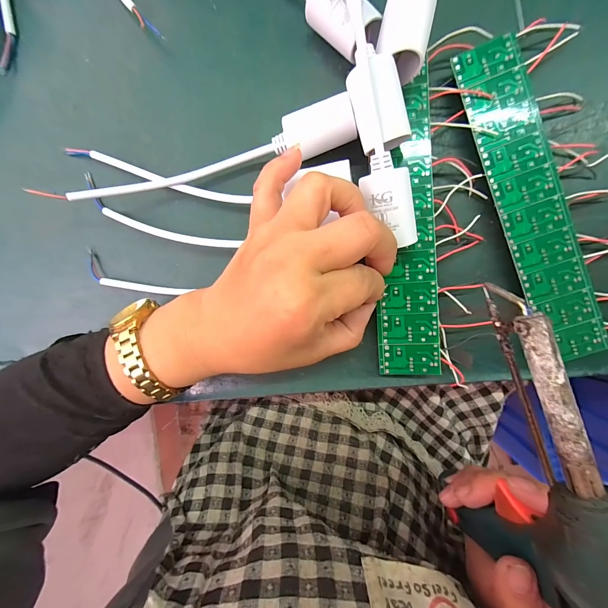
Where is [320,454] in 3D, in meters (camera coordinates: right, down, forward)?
(0.015, 0.136, 0.264)

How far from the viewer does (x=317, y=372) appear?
0.213m

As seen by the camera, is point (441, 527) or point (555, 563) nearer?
point (555, 563)

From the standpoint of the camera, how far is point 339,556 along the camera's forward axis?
0.161m

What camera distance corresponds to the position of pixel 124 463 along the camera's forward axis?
84.8 cm

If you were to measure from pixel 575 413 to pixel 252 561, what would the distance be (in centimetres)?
17.1

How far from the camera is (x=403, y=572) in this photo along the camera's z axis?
0.530 ft

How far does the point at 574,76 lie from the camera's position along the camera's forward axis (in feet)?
0.605

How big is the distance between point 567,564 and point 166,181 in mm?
299

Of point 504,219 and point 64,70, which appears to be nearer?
point 504,219

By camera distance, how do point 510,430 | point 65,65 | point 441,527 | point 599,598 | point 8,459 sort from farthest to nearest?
point 510,430 > point 441,527 > point 65,65 > point 8,459 > point 599,598

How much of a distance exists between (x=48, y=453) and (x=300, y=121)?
0.250 meters

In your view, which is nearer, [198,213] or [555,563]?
[555,563]

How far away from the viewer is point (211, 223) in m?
0.206

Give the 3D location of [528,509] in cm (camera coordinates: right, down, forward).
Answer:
(12.9, 11.8, 16.8)

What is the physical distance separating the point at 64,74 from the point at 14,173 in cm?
8.0

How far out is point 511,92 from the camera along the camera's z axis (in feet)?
0.576

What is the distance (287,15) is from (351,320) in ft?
0.679

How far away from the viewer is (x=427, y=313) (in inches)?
7.36

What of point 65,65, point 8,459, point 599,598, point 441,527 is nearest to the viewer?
point 599,598

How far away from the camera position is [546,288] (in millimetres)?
184

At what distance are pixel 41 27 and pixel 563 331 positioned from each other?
0.408 m

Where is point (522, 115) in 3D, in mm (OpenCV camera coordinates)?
(133, -114, 176)
